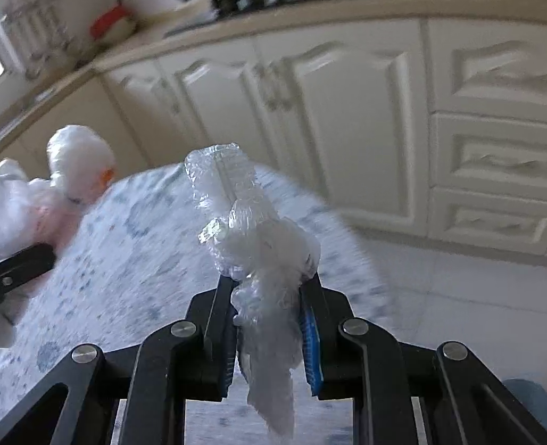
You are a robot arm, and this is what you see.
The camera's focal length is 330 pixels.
The spot at pixel (537, 79) has a depth from the camera of 43.2 centimetres.
From where the picture was taken, the spot at pixel (168, 150) is about 125.7 centimetres away.
The spot at pixel (482, 178) is more remote from the camera than the spot at pixel (405, 46) by 14.0 centimetres.
A string stretched from the spot at pixel (405, 46) to the spot at pixel (379, 151) would measure 29.5 centimetres.
From the lens, the spot at pixel (297, 80) is about 73.2 centimetres away.
